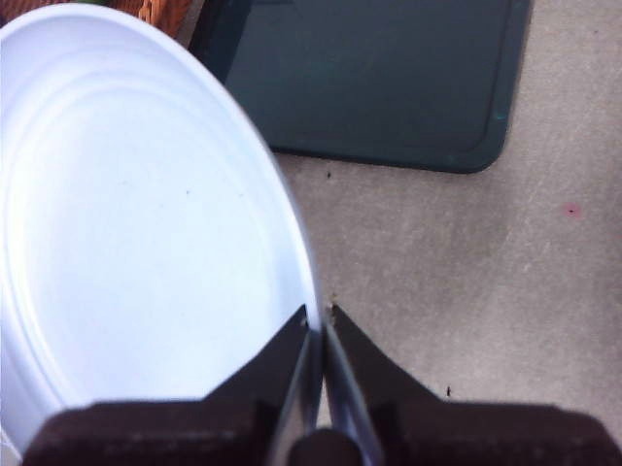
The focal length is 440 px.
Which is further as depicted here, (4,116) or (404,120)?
(404,120)

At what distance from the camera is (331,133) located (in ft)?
1.071

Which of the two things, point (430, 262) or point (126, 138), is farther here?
point (430, 262)

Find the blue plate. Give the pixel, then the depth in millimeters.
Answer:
[137,223], 170 millimeters

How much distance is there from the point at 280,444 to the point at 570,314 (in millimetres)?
234

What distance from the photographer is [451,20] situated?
322 mm

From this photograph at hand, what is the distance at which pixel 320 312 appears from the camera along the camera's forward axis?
0.388ft

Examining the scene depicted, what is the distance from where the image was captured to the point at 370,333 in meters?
0.286

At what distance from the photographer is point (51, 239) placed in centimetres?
18.7

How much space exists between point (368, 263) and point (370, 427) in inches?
8.93

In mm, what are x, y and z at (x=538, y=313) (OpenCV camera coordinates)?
(130, 48, 260)

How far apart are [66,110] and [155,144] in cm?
4.2

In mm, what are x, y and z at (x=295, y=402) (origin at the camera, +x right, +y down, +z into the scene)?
(-5, 36, 92)

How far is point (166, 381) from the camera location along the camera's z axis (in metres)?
0.177

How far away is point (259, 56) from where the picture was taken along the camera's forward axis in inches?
14.39

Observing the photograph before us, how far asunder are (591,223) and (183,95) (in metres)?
0.245

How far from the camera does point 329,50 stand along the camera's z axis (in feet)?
1.136
